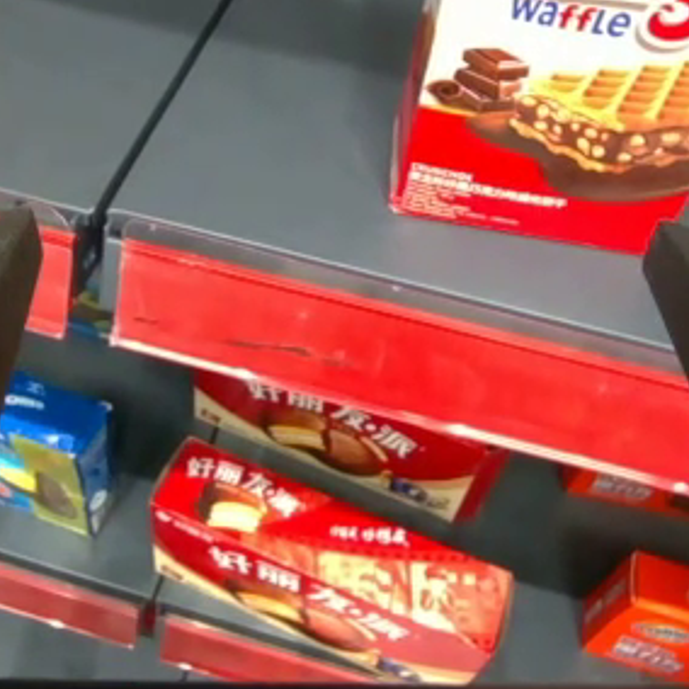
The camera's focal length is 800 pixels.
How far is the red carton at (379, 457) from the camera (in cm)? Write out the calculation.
Real span ≈ 25.2 cm
Edges: (194, 405), (488, 488)
Span in pixels = √((488 - 194)² + (488 - 405)²) = 305 px
Distance from the camera = focal length × real span / span in pixels = 800 × 25.2 / 305 = 66.1 cm
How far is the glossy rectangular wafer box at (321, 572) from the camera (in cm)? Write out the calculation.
Real span ≈ 23.7 cm
Edges: (154, 501), (495, 646)
Span in pixels = √((495 - 154)² + (646 - 501)²) = 371 px
Distance from the camera = focal length × real span / span in pixels = 800 × 23.7 / 371 = 51.1 cm
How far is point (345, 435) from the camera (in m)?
0.630
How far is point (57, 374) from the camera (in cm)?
70.5
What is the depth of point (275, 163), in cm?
31.8
